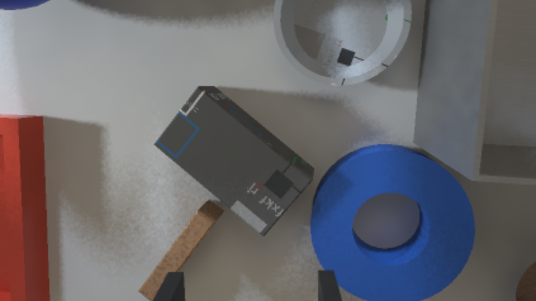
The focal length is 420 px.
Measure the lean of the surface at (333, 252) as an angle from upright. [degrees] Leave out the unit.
90
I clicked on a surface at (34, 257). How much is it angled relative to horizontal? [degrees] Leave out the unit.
90
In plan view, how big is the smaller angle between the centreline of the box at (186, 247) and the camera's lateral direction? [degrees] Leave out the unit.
54
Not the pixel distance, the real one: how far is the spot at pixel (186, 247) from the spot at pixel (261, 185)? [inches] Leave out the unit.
2
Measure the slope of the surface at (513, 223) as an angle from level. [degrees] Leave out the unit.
0
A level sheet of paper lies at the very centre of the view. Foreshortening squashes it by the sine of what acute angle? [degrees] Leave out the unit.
78
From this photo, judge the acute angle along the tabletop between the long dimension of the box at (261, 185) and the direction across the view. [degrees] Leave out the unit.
39
